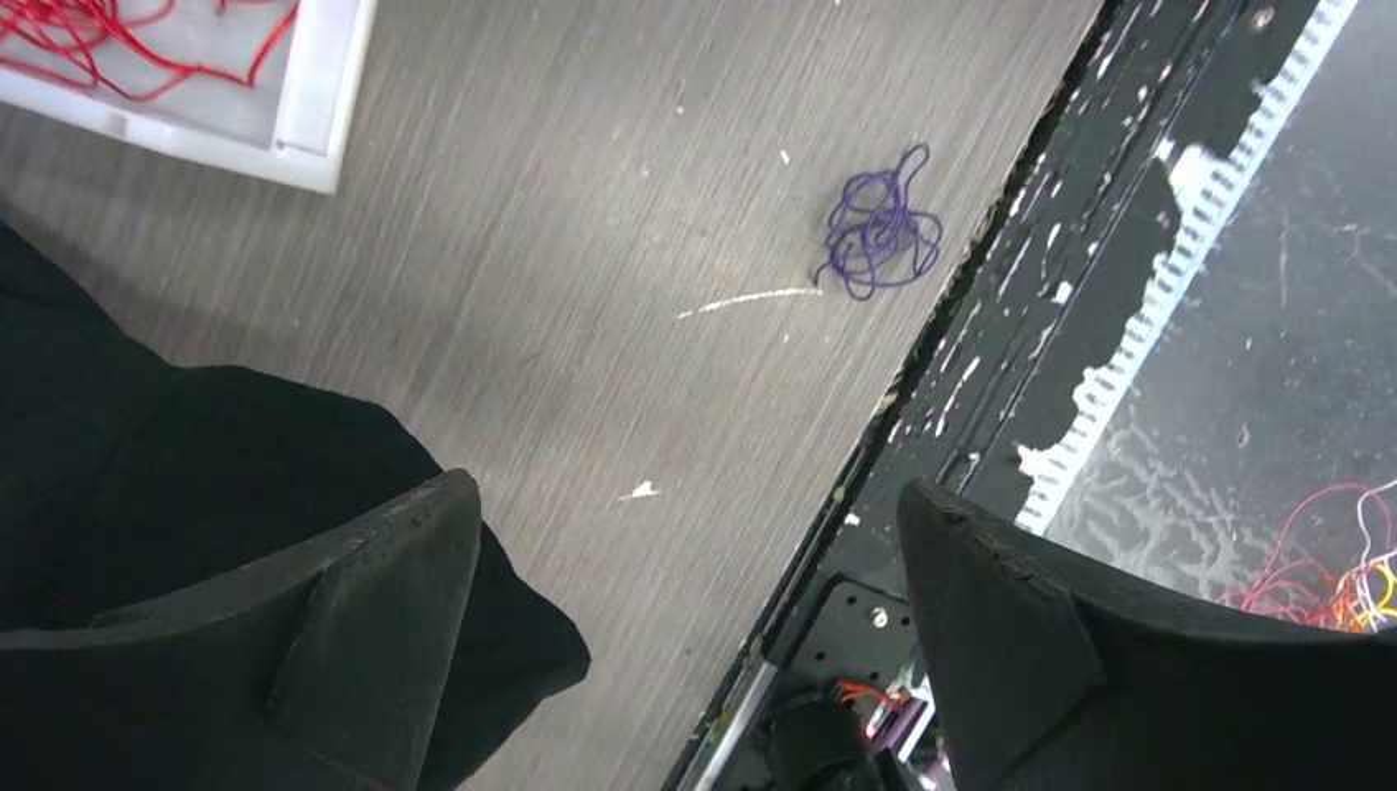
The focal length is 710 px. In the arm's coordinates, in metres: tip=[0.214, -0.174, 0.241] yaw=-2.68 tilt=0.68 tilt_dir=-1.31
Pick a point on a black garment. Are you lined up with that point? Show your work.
Black garment: pixel (182, 468)
Spot straight below the gripper: (621, 344)
Offset right in the picture: about -0.139 m
Offset up in the picture: about -0.015 m
Picture right, in the arm's axes = (cos(yaw), sin(yaw)) = (cos(-2.68), sin(-2.68)) = (-0.895, -0.445)
Picture up, in the arm's axes = (-sin(yaw), cos(yaw)) = (0.445, -0.895)
Move = offset right * picture right + offset up * picture up = -0.139 * (-0.895, -0.445) + (-0.015) * (0.445, -0.895) = (0.118, 0.075) m
Goal = tip + move = (0.214, -0.174) + (0.118, 0.075) = (0.332, -0.099) m
Distance to move = sqrt(0.118^2 + 0.075^2) = 0.140 m
Lined up (within 0.02 m)? 0.140 >= 0.02, so no
